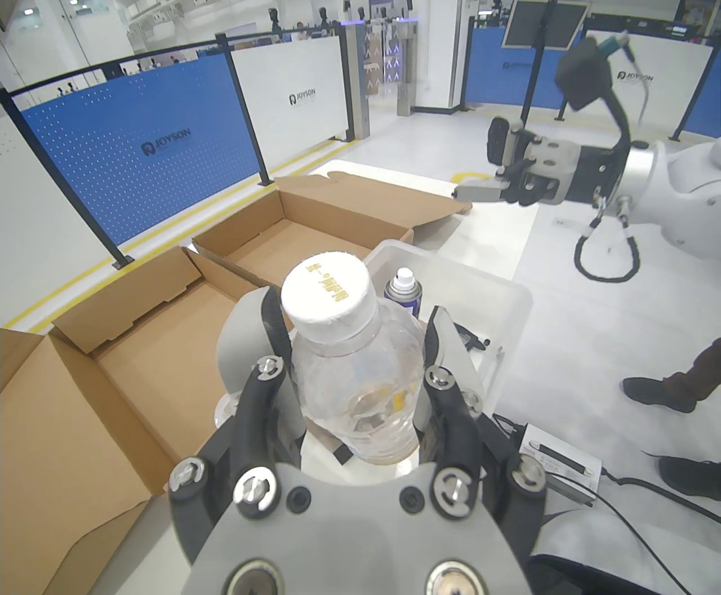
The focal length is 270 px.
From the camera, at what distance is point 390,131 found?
339.6cm

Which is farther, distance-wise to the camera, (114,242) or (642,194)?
(114,242)

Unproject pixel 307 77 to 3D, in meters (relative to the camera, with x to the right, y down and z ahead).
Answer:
(-0.471, -2.297, 2.567)

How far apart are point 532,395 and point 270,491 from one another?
1.237m

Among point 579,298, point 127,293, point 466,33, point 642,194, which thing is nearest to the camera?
point 642,194

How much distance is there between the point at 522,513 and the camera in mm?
62

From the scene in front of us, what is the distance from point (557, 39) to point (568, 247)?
127.9cm

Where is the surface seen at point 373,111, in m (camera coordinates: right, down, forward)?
(0.283, -3.029, 4.035)

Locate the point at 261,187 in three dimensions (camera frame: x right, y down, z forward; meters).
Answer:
(-0.921, -1.200, 2.619)

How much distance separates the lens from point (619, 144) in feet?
0.749

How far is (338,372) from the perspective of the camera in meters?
0.109

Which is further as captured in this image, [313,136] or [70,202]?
[313,136]

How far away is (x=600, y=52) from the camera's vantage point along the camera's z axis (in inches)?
6.81

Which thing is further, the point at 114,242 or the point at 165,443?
the point at 114,242

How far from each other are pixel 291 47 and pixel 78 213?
2.246 metres

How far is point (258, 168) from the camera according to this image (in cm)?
258.8

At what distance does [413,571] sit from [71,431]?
374 millimetres

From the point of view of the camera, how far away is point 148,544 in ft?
0.777

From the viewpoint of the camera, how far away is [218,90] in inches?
79.18

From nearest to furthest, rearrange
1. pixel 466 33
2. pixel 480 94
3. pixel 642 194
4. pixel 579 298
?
1. pixel 642 194
2. pixel 579 298
3. pixel 466 33
4. pixel 480 94

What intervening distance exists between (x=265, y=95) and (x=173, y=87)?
0.809m

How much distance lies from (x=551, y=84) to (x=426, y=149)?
2.096m

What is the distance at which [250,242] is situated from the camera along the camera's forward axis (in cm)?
55.7
